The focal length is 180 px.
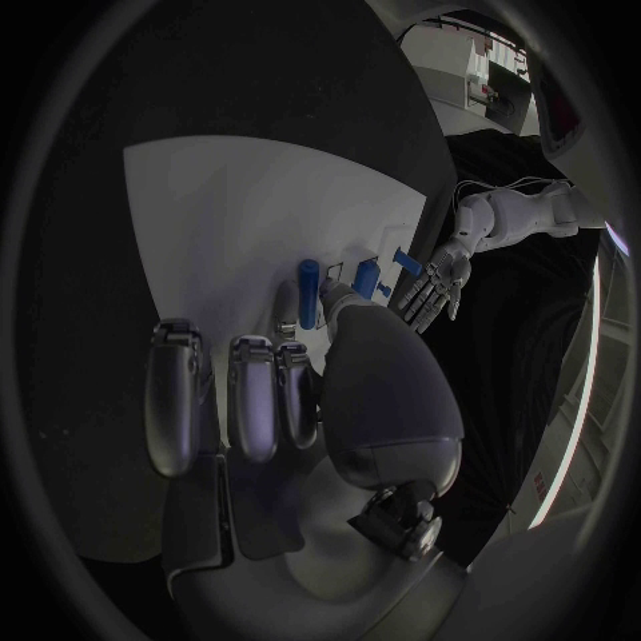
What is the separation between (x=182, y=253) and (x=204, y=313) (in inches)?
1.23

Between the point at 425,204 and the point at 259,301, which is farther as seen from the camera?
the point at 425,204

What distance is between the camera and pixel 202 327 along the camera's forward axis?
9.2cm

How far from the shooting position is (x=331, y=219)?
0.420ft

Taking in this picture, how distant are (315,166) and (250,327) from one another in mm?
95

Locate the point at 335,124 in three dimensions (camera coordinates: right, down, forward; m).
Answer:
(0.013, -0.098, 0.088)

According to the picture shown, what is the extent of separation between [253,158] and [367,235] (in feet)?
0.442

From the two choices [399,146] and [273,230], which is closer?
[273,230]

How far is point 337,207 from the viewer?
0.413ft

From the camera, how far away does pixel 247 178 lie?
0.072m

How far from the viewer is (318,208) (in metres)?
0.114

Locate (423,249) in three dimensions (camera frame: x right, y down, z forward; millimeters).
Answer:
(297, -155, 424)

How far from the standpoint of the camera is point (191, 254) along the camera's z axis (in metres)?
0.070

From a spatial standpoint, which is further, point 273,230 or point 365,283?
point 365,283

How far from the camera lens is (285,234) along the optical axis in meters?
0.106

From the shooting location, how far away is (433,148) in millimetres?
200

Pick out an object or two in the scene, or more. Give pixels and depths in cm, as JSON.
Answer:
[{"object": "block", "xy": [309, 293], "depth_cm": 13.1}]

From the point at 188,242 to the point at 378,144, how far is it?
0.154 metres
